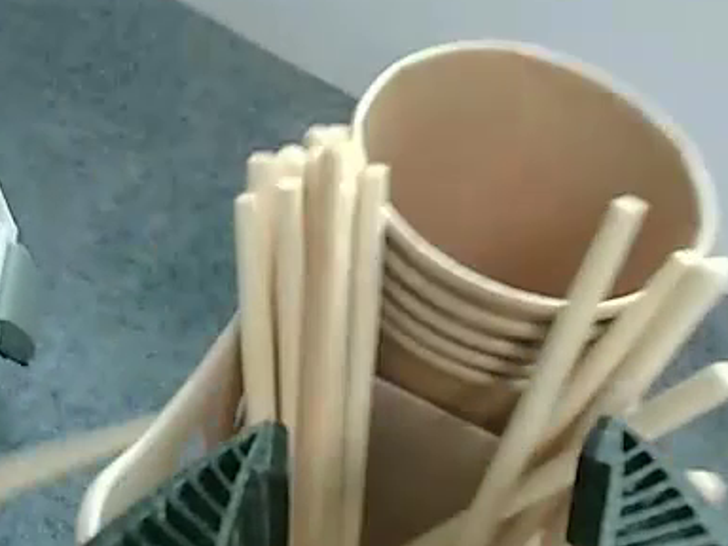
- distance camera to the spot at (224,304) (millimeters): 367
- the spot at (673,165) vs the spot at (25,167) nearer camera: spot at (673,165)
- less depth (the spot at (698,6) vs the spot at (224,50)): spot at (698,6)
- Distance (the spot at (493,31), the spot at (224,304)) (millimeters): 202
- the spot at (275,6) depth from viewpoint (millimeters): 506
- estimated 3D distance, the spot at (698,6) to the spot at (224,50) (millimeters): 258
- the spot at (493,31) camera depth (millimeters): 442
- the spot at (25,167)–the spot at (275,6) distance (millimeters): 187
